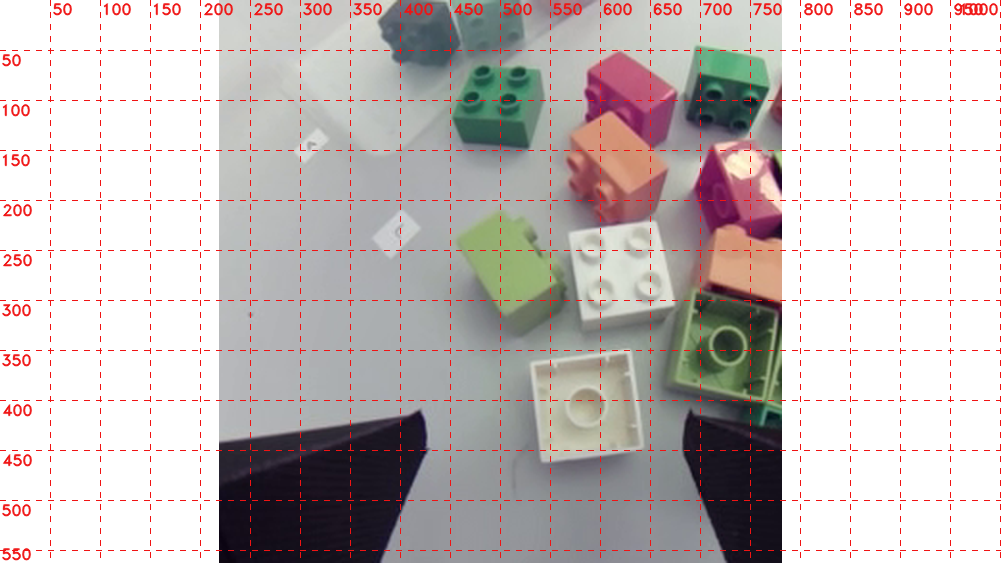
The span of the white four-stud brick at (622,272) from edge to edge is 3 cm.
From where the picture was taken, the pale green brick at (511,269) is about 13 cm away.
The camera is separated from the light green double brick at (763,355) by 13 cm.
